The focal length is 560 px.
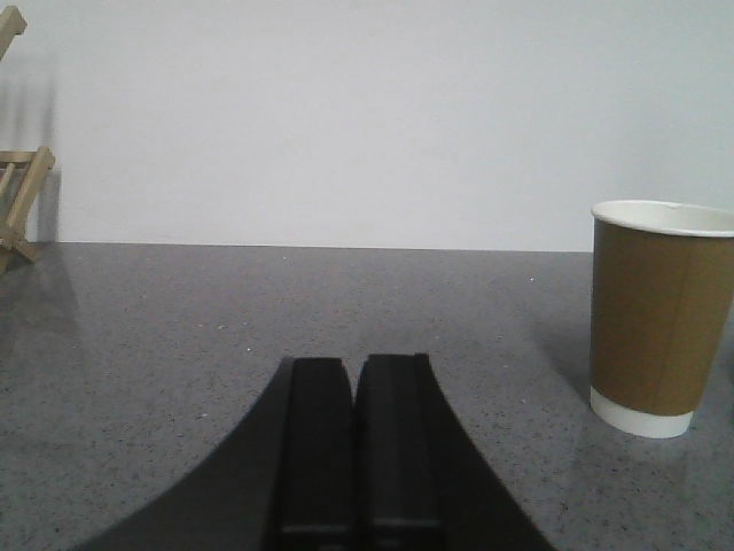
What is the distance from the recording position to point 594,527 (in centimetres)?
27.2

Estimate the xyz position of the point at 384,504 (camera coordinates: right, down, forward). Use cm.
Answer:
(0.4, 3.3, 7.3)

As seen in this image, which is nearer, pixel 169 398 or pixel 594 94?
pixel 169 398

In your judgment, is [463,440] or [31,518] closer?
[463,440]

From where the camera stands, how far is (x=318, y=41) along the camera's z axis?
2.230 ft

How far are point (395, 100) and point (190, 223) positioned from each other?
30.9 centimetres

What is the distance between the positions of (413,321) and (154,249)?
1.265ft

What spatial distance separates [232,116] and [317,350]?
381 mm

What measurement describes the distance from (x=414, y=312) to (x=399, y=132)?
0.885 ft

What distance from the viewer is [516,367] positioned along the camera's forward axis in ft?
1.39

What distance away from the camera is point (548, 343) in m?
0.47

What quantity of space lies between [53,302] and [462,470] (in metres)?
0.56

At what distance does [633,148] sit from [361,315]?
1.378ft

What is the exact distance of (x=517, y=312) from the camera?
0.54m

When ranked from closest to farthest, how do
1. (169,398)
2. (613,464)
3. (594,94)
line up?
(613,464) < (169,398) < (594,94)

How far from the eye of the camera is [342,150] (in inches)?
28.14

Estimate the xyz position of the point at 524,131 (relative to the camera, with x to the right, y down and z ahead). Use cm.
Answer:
(21.3, -14.7, 69.7)

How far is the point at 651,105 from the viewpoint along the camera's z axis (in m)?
0.68

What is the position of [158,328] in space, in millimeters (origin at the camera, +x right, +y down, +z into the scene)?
(-167, 68, 492)

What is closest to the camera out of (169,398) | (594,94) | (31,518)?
(31,518)

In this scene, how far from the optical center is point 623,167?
702mm

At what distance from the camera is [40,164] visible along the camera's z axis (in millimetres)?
670
